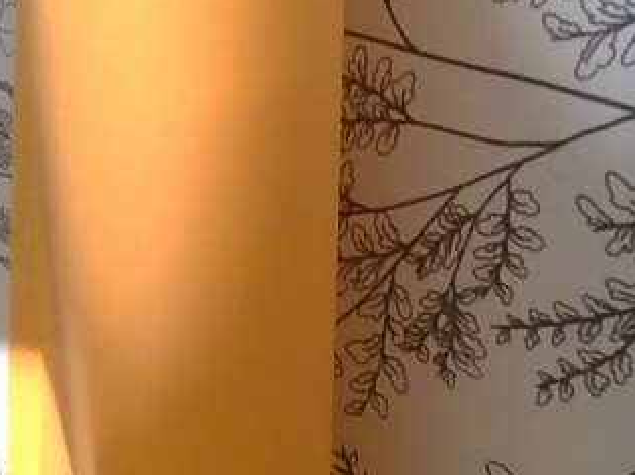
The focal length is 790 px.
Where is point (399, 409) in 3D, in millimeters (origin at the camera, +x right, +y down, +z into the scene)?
(10, 21, 100)

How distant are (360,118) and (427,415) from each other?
0.038 metres

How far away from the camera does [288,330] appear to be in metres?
0.091

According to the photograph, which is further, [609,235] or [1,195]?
[1,195]

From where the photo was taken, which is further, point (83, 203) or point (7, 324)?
point (7, 324)

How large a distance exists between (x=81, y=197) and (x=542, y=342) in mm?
58

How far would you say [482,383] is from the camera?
94 millimetres

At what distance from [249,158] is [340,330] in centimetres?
2.9

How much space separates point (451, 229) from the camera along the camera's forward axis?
0.095 m

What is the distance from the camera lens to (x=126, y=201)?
92 millimetres

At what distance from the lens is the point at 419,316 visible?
0.098 m

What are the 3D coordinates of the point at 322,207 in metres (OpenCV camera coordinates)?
(0.000, -0.003, 0.092)

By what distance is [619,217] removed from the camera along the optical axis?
85mm

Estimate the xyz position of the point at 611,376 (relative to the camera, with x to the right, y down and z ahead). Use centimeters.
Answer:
(3.0, 1.4, 8.6)

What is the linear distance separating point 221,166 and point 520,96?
3.4cm

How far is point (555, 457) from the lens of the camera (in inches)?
3.52

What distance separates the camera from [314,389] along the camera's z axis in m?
0.093

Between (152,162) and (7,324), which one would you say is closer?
(152,162)

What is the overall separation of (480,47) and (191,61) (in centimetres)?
3.3

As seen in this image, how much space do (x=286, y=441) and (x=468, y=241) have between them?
0.031m

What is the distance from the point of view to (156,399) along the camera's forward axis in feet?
0.300
